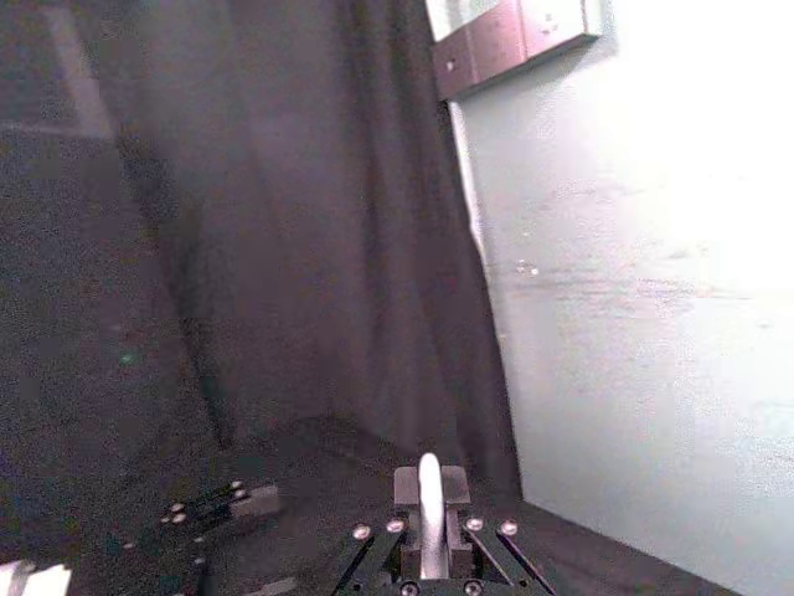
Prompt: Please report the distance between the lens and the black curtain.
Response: Approximately 757 mm.

